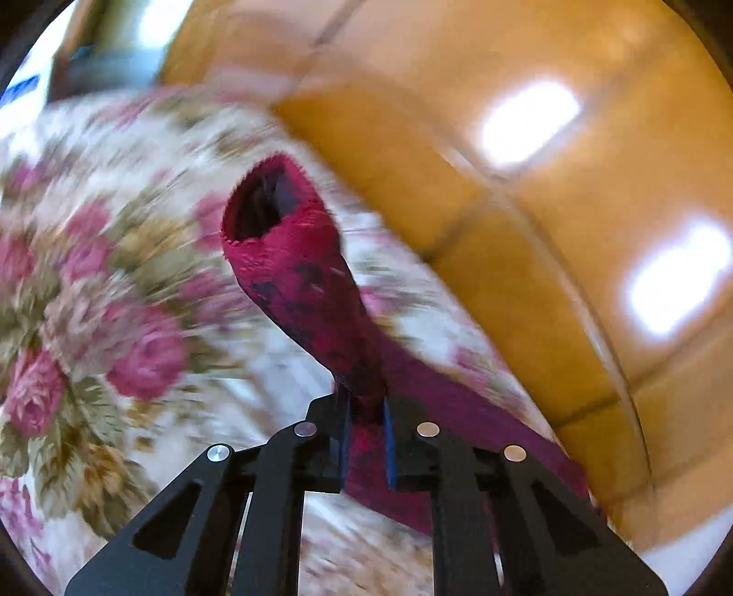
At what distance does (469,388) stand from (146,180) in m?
0.38

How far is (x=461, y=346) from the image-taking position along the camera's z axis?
0.31 metres

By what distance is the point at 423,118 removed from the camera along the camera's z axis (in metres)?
0.32

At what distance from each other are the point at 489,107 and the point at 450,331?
0.29 m

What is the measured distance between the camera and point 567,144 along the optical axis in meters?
0.24

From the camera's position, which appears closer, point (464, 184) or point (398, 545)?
point (398, 545)

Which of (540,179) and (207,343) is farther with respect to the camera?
(540,179)

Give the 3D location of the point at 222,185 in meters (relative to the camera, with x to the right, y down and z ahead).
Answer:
(-0.137, -0.114, 0.227)

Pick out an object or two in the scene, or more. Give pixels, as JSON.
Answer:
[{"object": "sleeve", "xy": [293, 256]}]

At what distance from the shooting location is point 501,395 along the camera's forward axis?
0.31 metres

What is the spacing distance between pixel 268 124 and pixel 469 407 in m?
0.44

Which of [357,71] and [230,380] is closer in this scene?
[230,380]

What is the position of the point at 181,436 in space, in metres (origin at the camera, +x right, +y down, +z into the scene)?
(-0.103, 0.073, 0.121)

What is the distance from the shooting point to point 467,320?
0.38 meters

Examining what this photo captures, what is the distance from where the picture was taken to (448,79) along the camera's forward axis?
27.8cm

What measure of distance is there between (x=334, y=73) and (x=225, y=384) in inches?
18.24

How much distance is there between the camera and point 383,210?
416 millimetres

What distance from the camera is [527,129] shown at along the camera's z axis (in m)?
0.26
